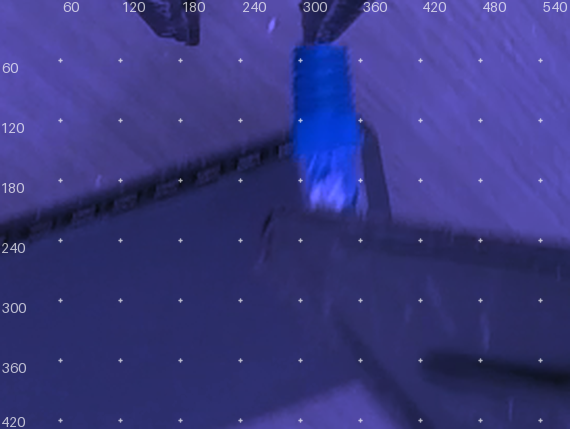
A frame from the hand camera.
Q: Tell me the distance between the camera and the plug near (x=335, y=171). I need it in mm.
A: 158 mm
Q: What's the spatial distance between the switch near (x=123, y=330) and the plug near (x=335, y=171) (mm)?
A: 142 mm
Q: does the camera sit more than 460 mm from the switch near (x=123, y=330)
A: no
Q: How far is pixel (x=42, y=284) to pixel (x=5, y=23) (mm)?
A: 83 mm
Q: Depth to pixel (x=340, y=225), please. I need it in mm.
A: 150 mm
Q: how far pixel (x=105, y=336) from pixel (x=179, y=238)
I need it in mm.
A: 43 mm
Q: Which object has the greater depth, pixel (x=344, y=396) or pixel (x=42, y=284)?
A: pixel (x=344, y=396)
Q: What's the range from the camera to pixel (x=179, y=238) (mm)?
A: 265 mm
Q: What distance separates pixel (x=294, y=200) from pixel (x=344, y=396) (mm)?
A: 115 mm
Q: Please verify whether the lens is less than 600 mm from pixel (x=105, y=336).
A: yes
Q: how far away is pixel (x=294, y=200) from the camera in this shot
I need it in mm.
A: 271 mm
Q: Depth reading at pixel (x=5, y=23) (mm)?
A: 239 mm
